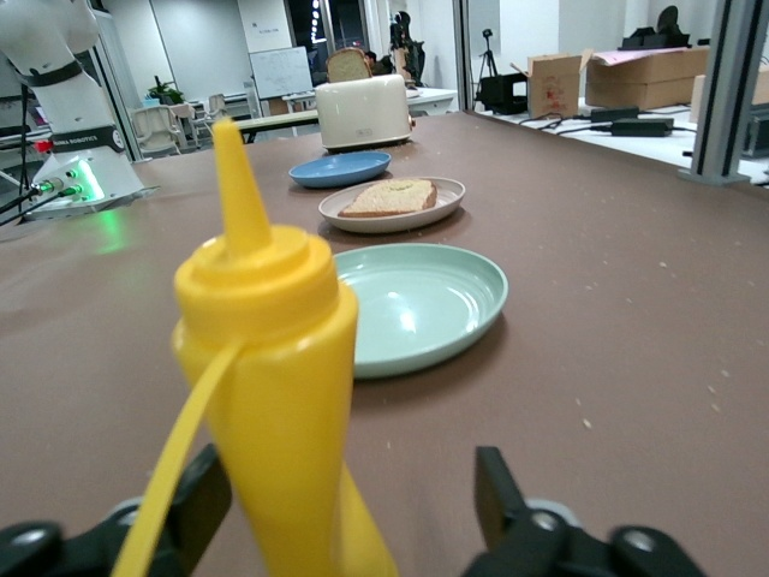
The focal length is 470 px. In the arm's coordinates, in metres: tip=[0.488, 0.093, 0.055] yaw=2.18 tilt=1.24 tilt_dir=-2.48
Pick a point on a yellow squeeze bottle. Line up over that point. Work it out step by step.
Yellow squeeze bottle: pixel (260, 289)
Where the gripper would land: (382, 570)
Error right in the image ≈ -0.004 m
Error up in the image ≈ -0.034 m (measured parallel to the ground, though from here the point appears above the landing spot)
Image right, in the arm's axes = (cos(yaw), sin(yaw)) = (cos(2.18), sin(2.18)) = (-0.572, 0.820)
Image up, in the arm's axes = (-sin(yaw), cos(yaw)) = (-0.820, -0.572)
Move = error right · image right + error up · image up = -0.004 · (-0.572, 0.820) + (-0.034) · (-0.820, -0.572) = (0.030, 0.016) m
Goal = tip + move = (0.488, 0.093) + (0.030, 0.016) = (0.518, 0.109) m
Length of the move = √(0.030² + 0.016²) = 0.034 m
Lined up before moving (within 0.02 m)? 0.034 ≥ 0.02, so no
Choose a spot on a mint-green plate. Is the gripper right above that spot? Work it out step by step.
Mint-green plate: pixel (430, 299)
Where the gripper would land: (382, 570)
Error right in the image ≈ 0.042 m
Error up in the image ≈ 0.224 m
Image right, in the arm's axes = (cos(yaw), sin(yaw)) = (cos(2.18), sin(2.18)) = (-0.572, 0.820)
Image up, in the arm's axes = (-sin(yaw), cos(yaw)) = (-0.820, -0.572)
Move = error right · image right + error up · image up = 0.042 · (-0.572, 0.820) + 0.224 · (-0.820, -0.572) = (-0.208, -0.094) m
Goal = tip + move = (0.488, 0.093) + (-0.208, -0.094) = (0.280, -0.001) m
Length of the move = √((-0.208)² + (-0.094)²) = 0.228 m
Lined up (within 0.02 m)? 0.228 ≥ 0.02, so no
